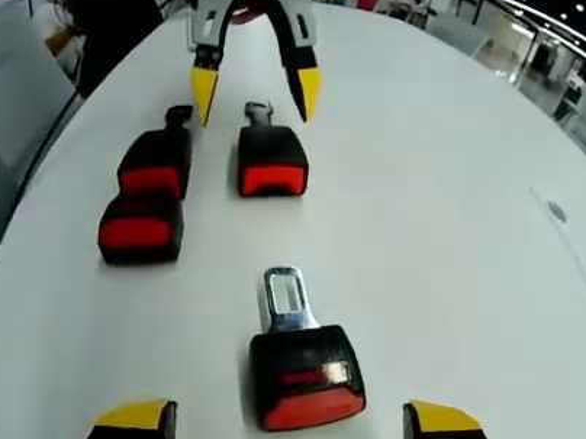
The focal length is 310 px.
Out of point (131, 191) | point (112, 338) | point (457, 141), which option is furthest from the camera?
point (457, 141)

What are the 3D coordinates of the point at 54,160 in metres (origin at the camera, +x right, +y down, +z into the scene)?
(-0.246, -0.071, 0.246)

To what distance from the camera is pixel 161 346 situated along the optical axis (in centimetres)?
14.8

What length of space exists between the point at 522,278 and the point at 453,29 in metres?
1.547

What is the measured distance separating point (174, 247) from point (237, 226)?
0.171 feet

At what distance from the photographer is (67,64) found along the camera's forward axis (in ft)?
4.527

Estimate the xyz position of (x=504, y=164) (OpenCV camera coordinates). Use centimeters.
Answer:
(30.5, -8.9, 36.6)

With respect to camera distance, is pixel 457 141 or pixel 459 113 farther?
pixel 459 113

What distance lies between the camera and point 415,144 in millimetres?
338

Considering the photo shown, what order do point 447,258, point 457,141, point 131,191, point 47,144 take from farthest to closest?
point 457,141
point 47,144
point 447,258
point 131,191

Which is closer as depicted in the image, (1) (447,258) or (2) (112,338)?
(2) (112,338)

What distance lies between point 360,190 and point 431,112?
0.885ft

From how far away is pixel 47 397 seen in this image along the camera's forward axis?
0.110m

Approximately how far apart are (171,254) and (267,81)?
31.3 centimetres

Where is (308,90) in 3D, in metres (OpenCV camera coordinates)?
(0.014, -0.117, 0.260)

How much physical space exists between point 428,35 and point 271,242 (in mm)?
1472

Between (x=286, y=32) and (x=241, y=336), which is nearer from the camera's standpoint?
(x=241, y=336)

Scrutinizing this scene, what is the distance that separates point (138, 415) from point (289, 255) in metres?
0.142

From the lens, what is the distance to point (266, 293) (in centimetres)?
17.9

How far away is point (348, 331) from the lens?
171 millimetres

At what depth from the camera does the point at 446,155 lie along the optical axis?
13.19 inches

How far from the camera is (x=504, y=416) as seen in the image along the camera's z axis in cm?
13.7

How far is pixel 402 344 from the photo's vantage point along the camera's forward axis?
16.9 cm
